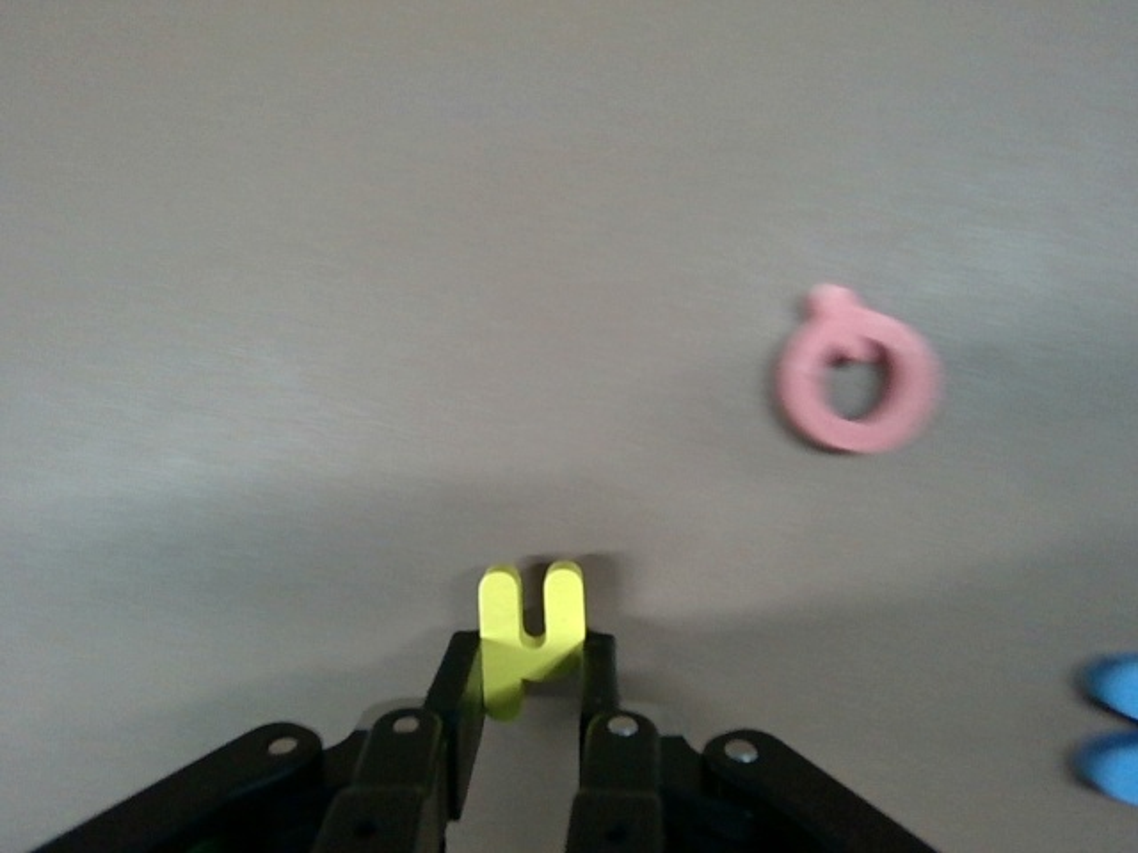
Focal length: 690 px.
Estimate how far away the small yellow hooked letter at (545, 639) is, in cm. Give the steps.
Real size ≈ 2.2 cm
Edge pixels: (480, 643), (583, 638)
Size in pixels = sqrt((583 - 480)^2 + (643 - 638)^2) = 103 px
Depth = focal length * real size / size in pixels = 690 * 2.2 / 103 = 14.7 cm
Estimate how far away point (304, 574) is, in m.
0.17
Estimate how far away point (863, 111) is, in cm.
16.1
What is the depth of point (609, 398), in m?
0.17
